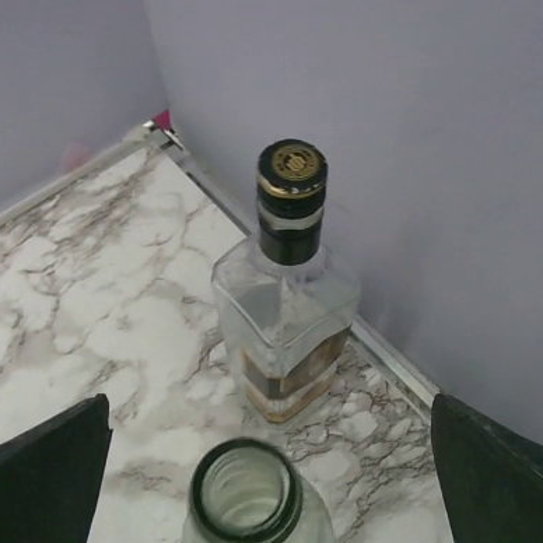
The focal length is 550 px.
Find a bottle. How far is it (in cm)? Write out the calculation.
Pixel: (287, 294)
Edges: (216, 296), (346, 266)
Apparent size = sqrt((346 - 216)^2 + (296 - 266)^2) = 133 px
Real size: about 7.2 cm
Depth = focal length * real size / apparent size = 550 * 7.2 / 133 = 29.8 cm
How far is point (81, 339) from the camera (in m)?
0.485
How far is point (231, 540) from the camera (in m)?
0.141
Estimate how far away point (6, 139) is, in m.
0.497
